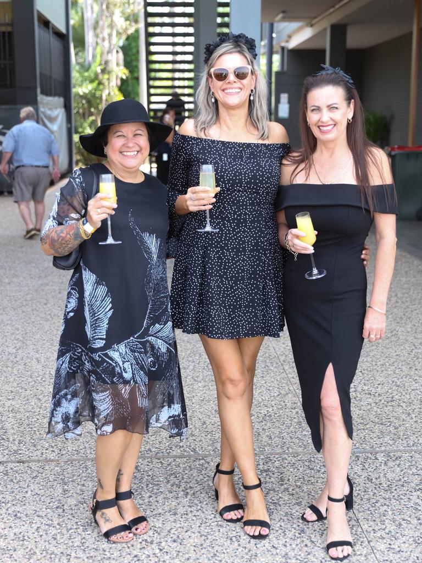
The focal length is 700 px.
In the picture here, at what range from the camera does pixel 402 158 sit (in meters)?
12.9

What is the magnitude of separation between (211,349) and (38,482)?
1213mm

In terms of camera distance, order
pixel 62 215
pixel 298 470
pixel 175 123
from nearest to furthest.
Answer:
pixel 62 215, pixel 298 470, pixel 175 123

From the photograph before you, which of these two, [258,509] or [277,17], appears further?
[277,17]

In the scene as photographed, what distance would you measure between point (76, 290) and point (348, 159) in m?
1.31

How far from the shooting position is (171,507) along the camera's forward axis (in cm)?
336

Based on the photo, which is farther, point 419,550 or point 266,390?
point 266,390

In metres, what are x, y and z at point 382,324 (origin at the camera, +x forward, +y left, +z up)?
(3.05, -0.75, -0.19)

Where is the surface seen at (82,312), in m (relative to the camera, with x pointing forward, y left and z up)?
(3.03, 0.56, -0.13)

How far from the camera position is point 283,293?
3.21 meters

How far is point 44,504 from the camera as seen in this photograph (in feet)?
11.1

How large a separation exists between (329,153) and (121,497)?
1814 millimetres

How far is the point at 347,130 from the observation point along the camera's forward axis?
120 inches

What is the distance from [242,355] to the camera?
10.8 feet

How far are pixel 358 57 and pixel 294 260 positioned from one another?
83.2 feet

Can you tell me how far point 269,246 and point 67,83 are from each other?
22711 mm

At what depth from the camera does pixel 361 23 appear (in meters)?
18.7

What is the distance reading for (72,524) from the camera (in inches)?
126

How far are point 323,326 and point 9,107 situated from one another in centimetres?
1564

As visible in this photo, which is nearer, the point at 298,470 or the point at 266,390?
the point at 298,470

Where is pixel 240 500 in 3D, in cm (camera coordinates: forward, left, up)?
(342, -15, -107)

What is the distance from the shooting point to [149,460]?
385 cm

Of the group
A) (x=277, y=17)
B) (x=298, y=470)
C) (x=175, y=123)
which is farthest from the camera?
(x=277, y=17)
